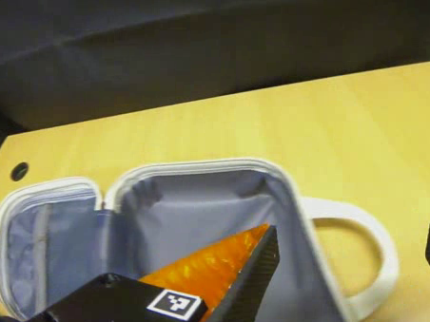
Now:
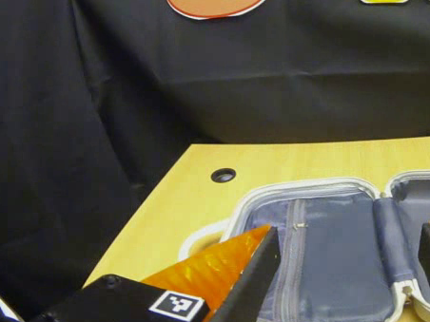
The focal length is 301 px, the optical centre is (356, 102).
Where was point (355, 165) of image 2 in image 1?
[134, 148]
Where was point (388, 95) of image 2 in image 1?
[168, 49]
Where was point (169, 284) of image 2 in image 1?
on the gripper
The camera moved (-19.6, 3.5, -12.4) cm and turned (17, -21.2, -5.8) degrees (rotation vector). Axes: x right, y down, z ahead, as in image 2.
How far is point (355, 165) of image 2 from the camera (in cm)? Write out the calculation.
Match in image 1: (134, 148)
Lens distortion: too large to triangulate
Depth by eye ≈ 54.7 cm
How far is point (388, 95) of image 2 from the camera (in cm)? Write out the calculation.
Match in image 1: (168, 49)
Lens distortion: too large to triangulate
Depth by eye ≈ 63.4 cm
